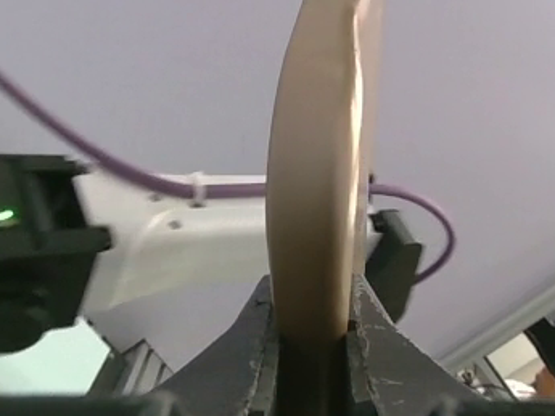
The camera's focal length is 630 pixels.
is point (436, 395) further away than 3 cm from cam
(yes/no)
yes
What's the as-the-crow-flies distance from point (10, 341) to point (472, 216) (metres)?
They're about 0.739 m apart.
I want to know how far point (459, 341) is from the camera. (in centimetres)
About 96.3 cm from the camera.
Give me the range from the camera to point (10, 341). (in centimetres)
It's roughly 29.2 cm from the lens.
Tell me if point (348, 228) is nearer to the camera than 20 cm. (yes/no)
yes
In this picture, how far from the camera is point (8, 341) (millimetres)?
Around 292 mm.
